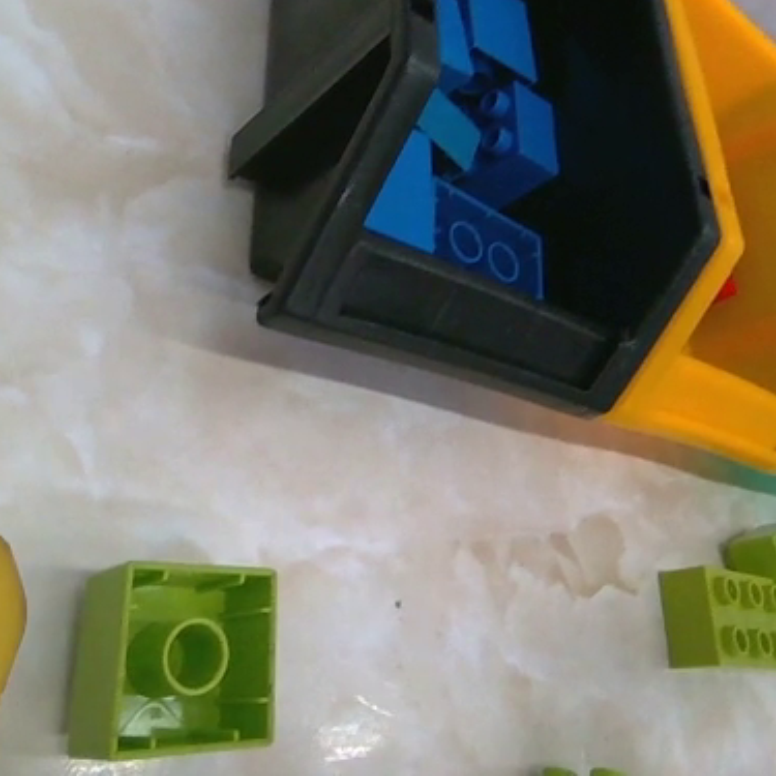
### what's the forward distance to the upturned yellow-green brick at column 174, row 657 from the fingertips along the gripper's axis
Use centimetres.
3.8 cm

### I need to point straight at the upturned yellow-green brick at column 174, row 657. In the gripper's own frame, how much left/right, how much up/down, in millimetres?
48 mm left / 59 mm down

